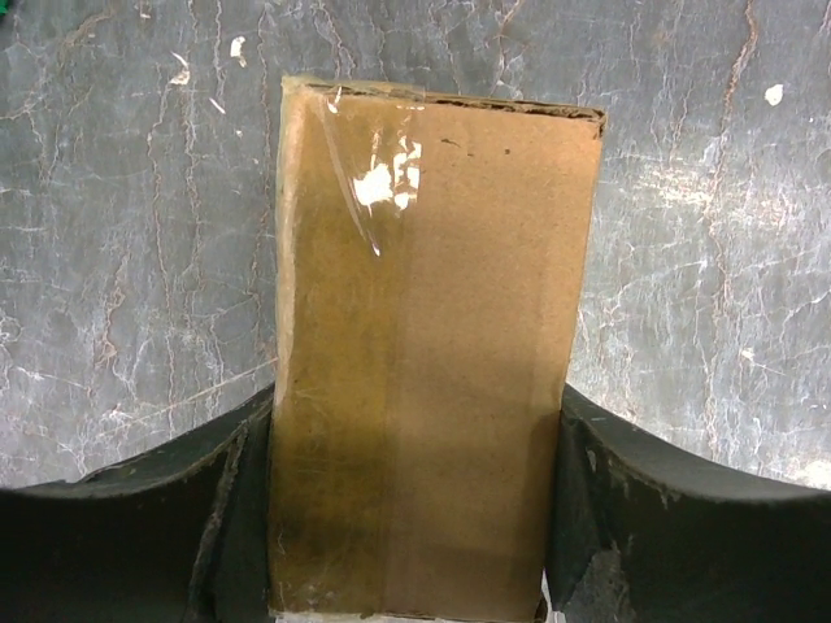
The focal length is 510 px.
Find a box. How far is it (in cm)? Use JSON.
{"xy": [434, 213], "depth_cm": 9.8}
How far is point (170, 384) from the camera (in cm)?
21.6
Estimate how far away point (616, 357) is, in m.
0.204
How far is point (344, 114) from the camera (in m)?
0.095
